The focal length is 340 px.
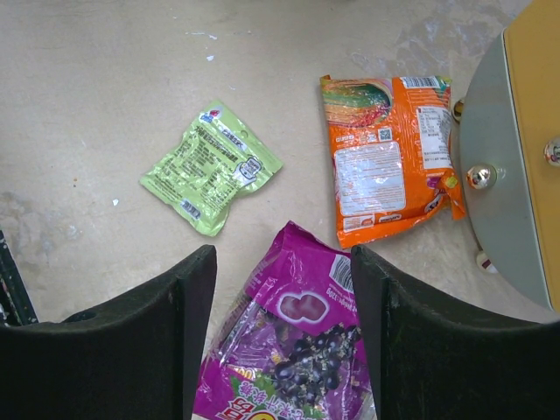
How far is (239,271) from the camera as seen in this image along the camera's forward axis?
0.316 metres

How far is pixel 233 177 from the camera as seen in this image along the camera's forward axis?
12.23 inches

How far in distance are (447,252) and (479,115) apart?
132mm

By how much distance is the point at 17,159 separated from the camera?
30.6cm

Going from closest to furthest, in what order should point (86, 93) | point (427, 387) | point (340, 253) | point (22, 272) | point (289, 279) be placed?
point (427, 387), point (289, 279), point (340, 253), point (22, 272), point (86, 93)

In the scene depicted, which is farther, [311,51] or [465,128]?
[311,51]

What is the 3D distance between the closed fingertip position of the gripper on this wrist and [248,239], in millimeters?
174

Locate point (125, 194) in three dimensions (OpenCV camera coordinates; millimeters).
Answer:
(-147, -18, 313)

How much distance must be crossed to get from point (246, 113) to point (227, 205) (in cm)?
9.3

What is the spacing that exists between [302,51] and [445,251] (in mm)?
247

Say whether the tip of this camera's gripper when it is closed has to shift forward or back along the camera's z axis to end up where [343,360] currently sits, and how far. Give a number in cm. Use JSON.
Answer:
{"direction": "forward", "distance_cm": 11.5}

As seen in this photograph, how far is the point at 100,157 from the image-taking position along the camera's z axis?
313 mm

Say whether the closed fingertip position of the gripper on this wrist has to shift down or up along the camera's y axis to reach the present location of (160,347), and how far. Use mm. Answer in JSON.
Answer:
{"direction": "down", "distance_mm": 17}

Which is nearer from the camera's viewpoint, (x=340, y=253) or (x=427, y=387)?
(x=427, y=387)

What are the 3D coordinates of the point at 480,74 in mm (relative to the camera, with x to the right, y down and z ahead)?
(166, -119, 289)

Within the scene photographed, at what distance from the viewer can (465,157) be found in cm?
31.5

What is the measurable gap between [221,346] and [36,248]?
7.52 inches

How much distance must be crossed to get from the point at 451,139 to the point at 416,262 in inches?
4.75

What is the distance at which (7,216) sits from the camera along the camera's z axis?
0.983 ft

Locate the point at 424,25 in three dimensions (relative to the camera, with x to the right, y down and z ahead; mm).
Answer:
(149, -203, 365)

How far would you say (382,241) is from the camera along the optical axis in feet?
1.098

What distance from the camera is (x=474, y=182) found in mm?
288

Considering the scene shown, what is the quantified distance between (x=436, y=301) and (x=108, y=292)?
295mm

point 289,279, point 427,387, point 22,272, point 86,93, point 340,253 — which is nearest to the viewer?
point 427,387

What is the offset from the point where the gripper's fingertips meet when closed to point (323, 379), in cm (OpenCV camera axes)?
(2.9, 10.8, 10.8)

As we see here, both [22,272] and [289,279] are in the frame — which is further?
[22,272]

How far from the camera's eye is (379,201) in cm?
31.1
